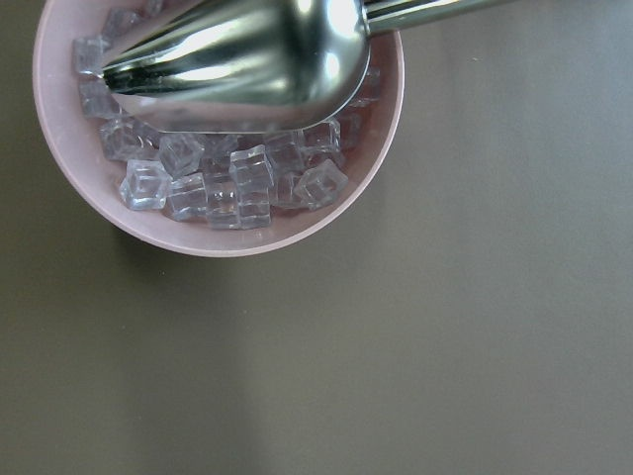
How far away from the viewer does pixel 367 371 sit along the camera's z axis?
1.135 feet

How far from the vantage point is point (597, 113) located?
0.352 metres

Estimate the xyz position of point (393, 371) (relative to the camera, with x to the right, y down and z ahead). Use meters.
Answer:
(0.057, 0.103, 0.347)

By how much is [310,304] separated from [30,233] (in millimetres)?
212

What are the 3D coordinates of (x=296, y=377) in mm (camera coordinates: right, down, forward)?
(-16, 106, 344)

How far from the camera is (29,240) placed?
335mm

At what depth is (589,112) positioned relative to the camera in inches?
13.85

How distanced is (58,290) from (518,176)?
0.355m

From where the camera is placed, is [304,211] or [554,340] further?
[554,340]

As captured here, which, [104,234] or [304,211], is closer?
[304,211]

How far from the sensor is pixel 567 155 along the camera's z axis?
351 millimetres

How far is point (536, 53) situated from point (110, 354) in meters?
0.394

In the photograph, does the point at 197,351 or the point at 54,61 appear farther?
the point at 197,351

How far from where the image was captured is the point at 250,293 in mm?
342

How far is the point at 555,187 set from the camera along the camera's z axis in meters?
0.351

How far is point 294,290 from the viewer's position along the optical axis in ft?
1.126

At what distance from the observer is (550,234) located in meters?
0.351

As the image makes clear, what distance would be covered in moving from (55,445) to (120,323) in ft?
0.335

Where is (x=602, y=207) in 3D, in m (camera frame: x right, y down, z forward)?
(0.220, -0.022, 0.353)

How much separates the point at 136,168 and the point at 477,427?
30.5 cm

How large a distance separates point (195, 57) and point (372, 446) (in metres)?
0.294
